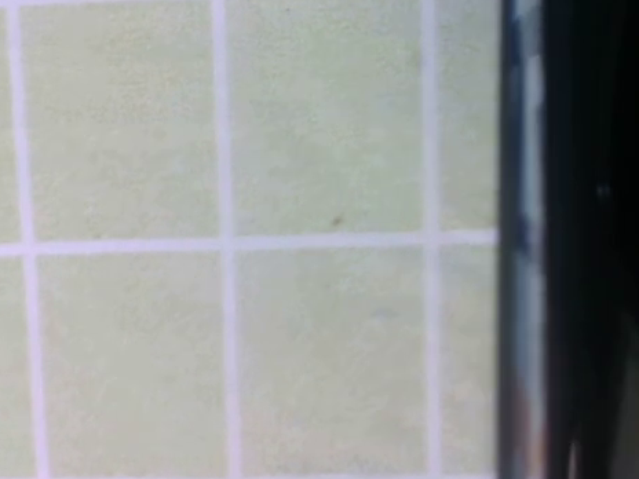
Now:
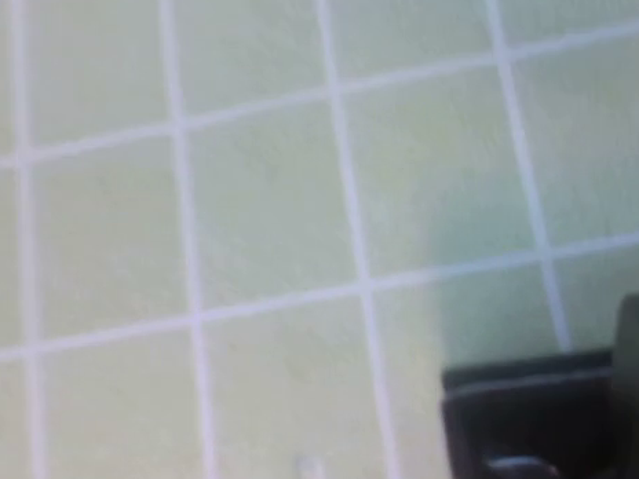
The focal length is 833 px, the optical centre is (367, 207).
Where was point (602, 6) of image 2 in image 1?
out of view
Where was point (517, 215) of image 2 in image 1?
out of view
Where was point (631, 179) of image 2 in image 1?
out of view
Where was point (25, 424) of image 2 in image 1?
out of view
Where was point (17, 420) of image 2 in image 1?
out of view
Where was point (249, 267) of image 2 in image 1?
out of view
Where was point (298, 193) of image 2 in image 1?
out of view
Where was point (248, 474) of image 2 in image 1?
out of view
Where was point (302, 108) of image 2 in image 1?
out of view
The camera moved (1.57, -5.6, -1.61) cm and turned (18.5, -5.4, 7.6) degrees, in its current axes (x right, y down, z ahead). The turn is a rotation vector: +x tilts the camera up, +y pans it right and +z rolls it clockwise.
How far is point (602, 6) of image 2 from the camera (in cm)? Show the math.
Match in image 1: out of view, so can't triangulate
Depth by eye ~ 19.1 cm
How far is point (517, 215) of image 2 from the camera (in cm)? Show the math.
Match in image 1: out of view, so can't triangulate
Depth by eye ~ 18.2 cm
